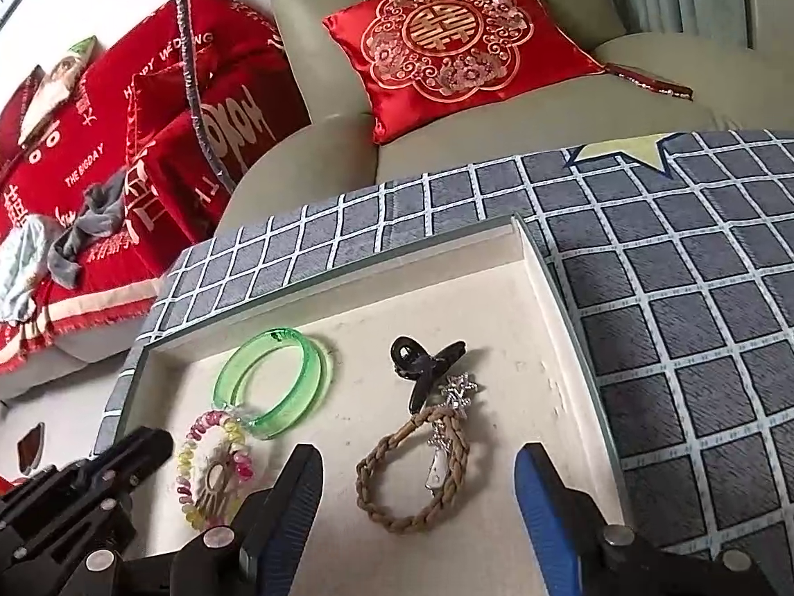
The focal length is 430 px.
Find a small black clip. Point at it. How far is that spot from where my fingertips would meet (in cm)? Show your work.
Where the fingertips would meet: pixel (420, 464), depth ≈ 12.9 cm
Small black clip: pixel (414, 363), depth ≈ 21.0 cm
Ahead = object depth − fingertip depth = 21.0 − 12.9 = 8.1 cm
Right of the fingertips ≈ -0.2 cm
Down from the fingertips ≈ -2.8 cm
Straight-line distance = √(ahead² + right² + down²) = √(8.1² + (-0.2)² + (-2.8)²) = 8.6 cm
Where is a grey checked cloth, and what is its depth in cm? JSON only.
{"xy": [772, 316], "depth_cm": 17.0}
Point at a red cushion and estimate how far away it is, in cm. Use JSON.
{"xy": [445, 44], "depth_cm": 59.5}
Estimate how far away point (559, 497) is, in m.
0.089
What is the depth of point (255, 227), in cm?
39.1
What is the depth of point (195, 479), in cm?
23.2
